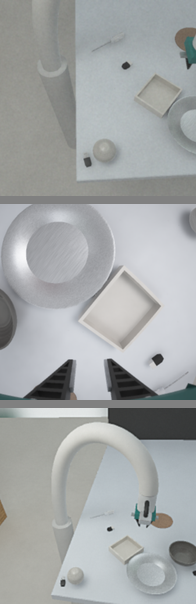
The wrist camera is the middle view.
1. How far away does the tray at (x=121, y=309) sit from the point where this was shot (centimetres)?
22.6cm
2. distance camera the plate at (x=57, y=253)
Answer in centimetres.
19.6cm
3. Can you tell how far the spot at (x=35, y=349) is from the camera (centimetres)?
22.9cm
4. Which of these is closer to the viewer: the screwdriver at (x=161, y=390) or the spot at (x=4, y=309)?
the spot at (x=4, y=309)
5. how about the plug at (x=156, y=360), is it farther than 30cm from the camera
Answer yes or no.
no
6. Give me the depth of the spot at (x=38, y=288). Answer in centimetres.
19.8cm
